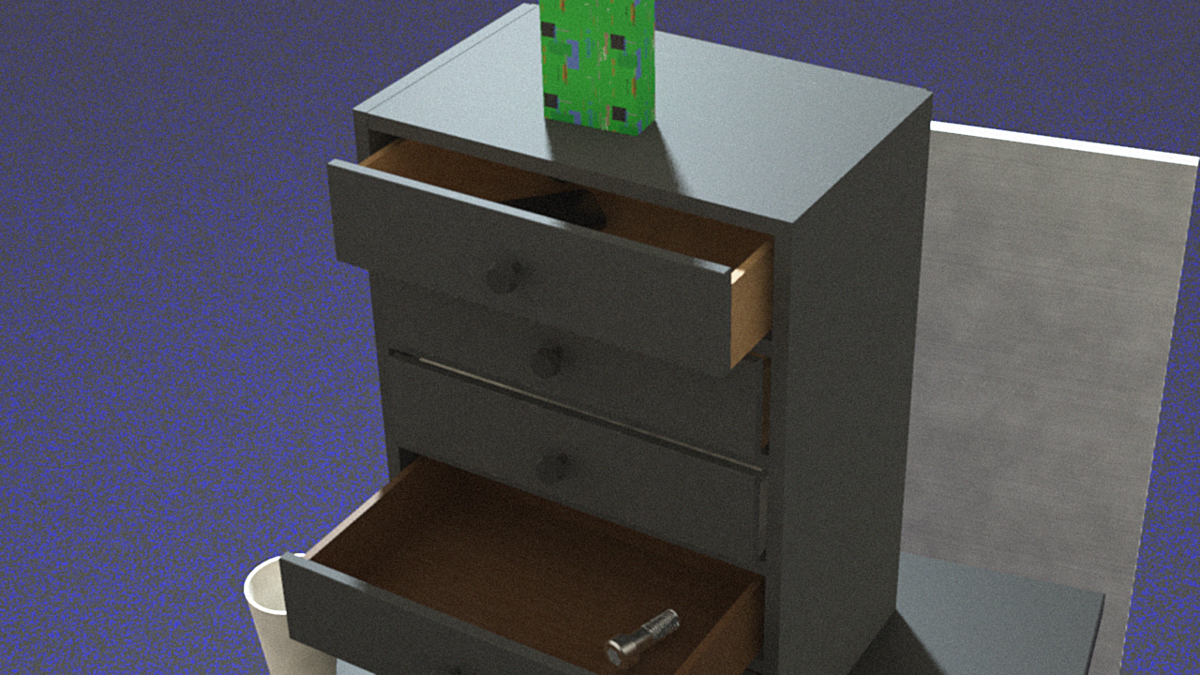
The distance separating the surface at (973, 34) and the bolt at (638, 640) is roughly 13.5 ft.
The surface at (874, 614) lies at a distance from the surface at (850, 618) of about 0.2 ft.
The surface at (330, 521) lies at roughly 12.1 ft from the camera.
